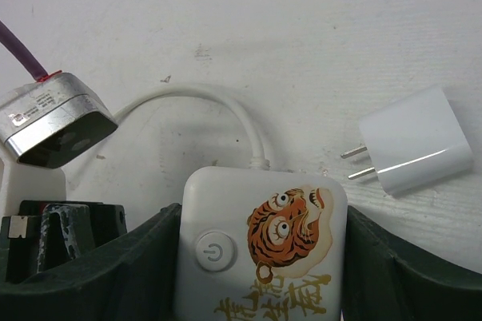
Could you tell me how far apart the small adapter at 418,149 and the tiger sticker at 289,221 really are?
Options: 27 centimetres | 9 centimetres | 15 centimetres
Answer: 9 centimetres
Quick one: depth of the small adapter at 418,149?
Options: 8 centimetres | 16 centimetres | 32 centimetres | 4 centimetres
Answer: 16 centimetres
